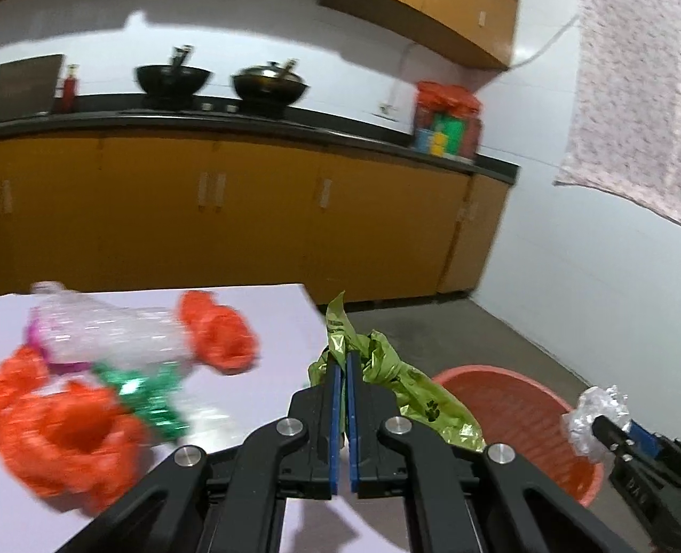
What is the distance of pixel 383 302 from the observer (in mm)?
1629

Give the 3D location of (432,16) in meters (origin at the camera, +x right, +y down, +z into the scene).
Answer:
(0.425, -1.225, 1.141)

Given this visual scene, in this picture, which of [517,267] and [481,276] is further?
[481,276]

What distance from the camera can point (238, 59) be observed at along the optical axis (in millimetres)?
1223

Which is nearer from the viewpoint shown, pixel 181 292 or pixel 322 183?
pixel 181 292

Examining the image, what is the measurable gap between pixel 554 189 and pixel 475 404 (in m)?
1.42

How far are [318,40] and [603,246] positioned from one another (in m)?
1.70

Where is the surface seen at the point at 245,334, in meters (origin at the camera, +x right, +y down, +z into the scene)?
(-0.105, 0.063, 0.346)

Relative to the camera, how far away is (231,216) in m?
1.03

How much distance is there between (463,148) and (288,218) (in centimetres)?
120.5

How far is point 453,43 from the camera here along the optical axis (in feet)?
4.54

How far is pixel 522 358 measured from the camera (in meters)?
1.36

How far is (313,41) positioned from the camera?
52.17 inches

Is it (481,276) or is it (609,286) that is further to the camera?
(481,276)

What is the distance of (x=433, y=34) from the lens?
1.35 metres

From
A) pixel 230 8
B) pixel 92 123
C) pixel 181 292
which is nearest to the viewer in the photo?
pixel 181 292

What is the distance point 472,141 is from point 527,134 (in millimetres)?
339

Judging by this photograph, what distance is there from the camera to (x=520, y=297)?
1582mm

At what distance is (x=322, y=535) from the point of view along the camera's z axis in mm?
191

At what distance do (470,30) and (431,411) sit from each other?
1.86 meters

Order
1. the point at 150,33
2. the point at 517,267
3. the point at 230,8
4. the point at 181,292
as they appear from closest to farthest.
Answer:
the point at 181,292
the point at 150,33
the point at 230,8
the point at 517,267

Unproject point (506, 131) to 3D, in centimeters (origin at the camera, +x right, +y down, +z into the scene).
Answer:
(95.1, -84.1, 158.4)

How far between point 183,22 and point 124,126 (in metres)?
0.75
